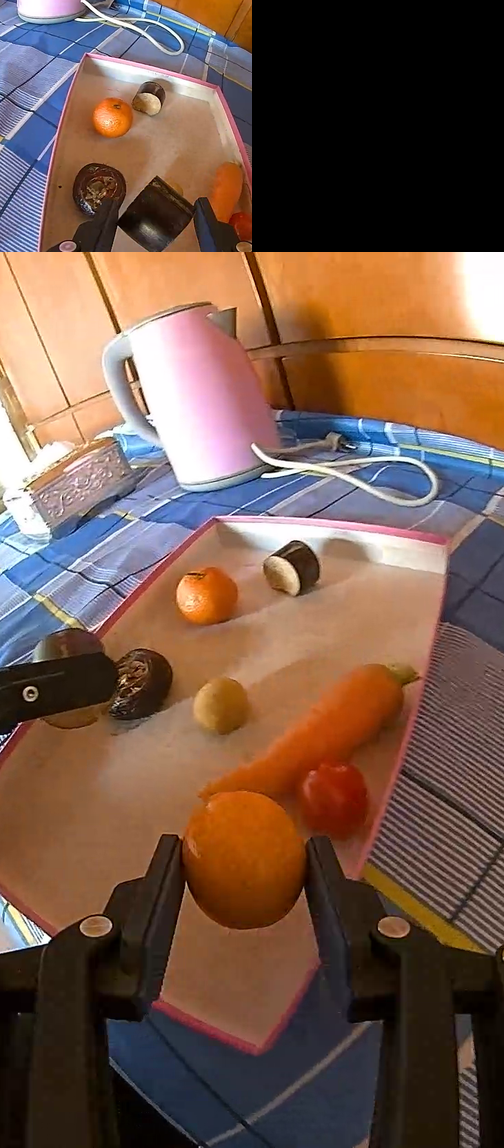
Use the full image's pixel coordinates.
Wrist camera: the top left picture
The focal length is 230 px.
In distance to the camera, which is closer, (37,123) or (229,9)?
(37,123)

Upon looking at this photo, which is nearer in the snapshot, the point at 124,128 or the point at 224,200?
the point at 224,200

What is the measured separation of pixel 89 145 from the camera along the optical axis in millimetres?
215

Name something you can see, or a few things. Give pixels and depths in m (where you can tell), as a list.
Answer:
- red tomato [243, 224]: 0.167 m
- tangerine [112, 117]: 0.206 m
- pink-rimmed tray [226, 122]: 0.261 m
- carrot [226, 187]: 0.190 m
- white cord [136, 27]
- dark half fruit [155, 218]: 0.099 m

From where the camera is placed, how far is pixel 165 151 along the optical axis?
23.3 cm

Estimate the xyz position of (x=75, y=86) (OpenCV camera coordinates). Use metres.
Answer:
(-0.056, -0.044, 0.247)

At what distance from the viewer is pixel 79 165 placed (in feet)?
0.649

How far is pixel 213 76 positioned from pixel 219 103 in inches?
4.55

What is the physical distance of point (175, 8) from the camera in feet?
1.579

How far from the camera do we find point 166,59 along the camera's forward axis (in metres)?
0.369

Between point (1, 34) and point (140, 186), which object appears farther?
point (1, 34)

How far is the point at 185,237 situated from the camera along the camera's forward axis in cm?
17.3

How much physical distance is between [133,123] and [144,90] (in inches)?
1.46

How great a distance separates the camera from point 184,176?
0.709 feet

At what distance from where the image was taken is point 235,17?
449 mm

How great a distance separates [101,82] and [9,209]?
0.181m

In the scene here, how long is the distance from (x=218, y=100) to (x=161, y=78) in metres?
0.081

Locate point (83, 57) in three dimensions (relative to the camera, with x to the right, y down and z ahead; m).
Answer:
(-0.051, -0.080, 0.257)
